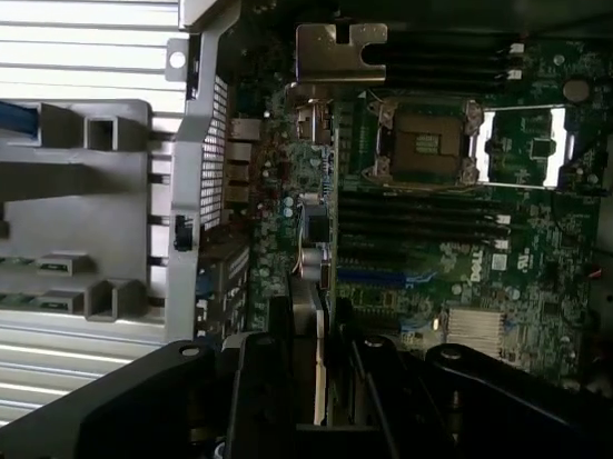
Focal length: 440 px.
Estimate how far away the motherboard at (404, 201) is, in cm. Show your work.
True span ≈ 28.7 cm
Endpoints: (248, 191), (597, 214)
Span in the image = √((597 − 248)² + (214 − 191)²) = 350 px
Depth = focal length × true span / span in the image = 440 × 28.7 / 350 = 36.1 cm
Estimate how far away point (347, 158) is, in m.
0.372
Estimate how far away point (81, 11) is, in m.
0.416
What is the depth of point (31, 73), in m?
0.426
